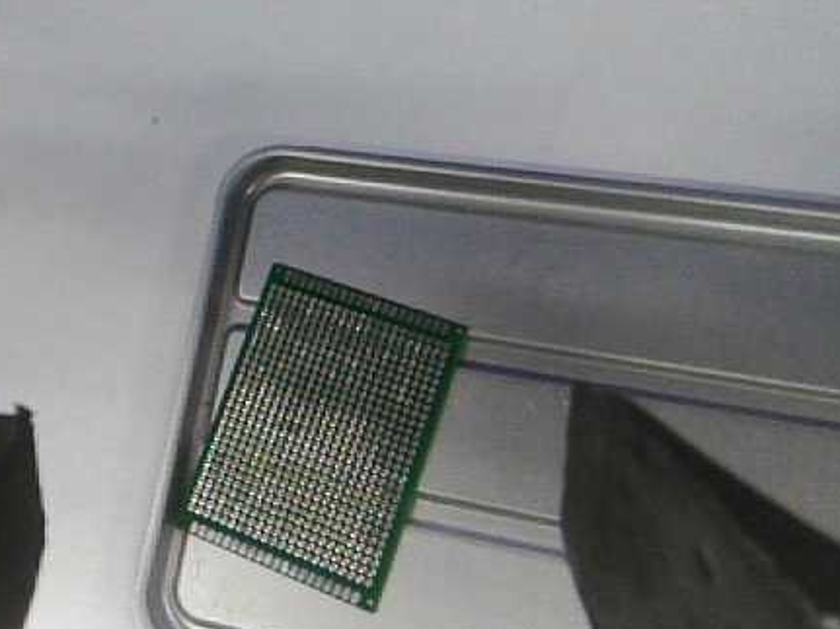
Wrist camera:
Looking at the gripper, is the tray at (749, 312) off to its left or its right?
Right.

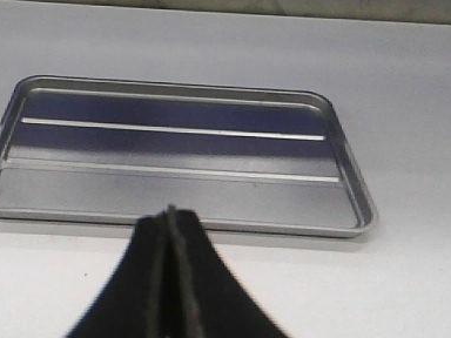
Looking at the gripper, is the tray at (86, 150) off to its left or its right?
Left.

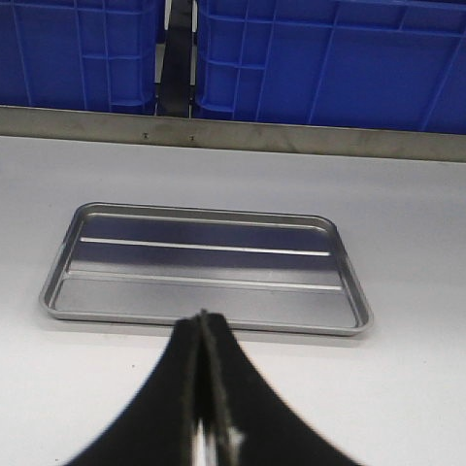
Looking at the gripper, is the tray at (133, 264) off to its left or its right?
Left.

